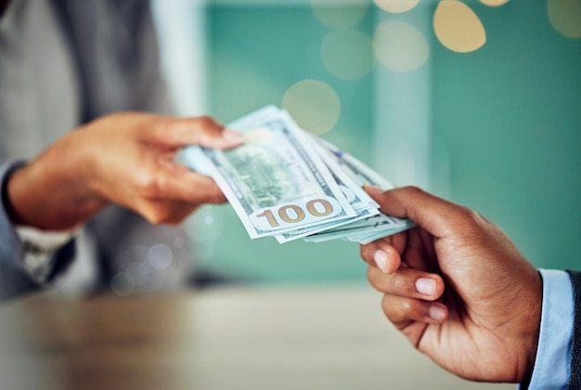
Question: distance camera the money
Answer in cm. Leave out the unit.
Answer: 60.8

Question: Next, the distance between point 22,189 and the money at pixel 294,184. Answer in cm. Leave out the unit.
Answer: 25.3

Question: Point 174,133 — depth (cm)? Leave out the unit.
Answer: 63.6

